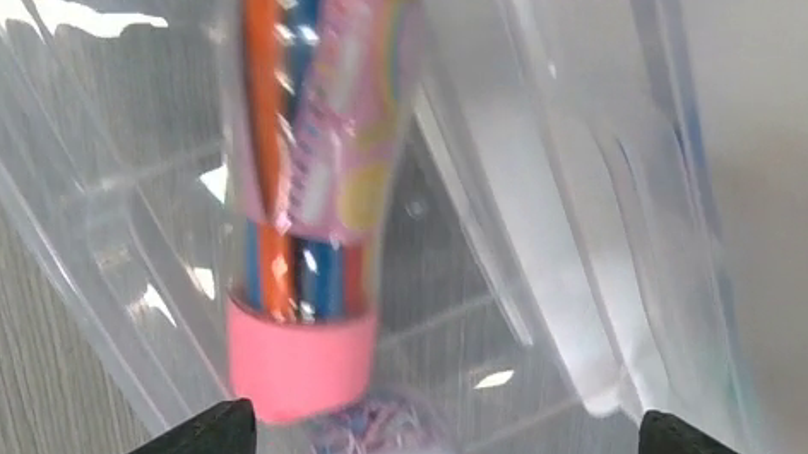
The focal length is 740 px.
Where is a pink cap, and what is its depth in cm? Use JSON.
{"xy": [298, 362], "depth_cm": 20.1}
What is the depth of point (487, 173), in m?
0.318
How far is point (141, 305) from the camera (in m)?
0.293
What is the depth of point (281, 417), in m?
0.210
